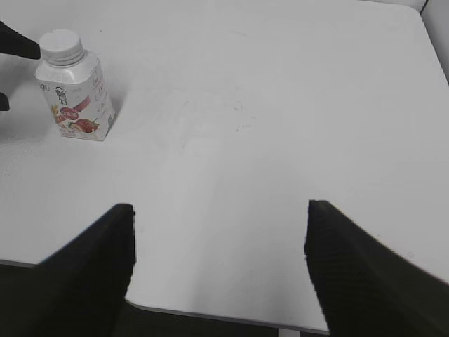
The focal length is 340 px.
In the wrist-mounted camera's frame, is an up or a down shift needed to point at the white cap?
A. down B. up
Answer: B
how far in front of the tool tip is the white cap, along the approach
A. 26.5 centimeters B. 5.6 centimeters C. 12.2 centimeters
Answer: A
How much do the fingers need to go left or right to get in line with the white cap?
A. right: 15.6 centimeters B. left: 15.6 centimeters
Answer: B
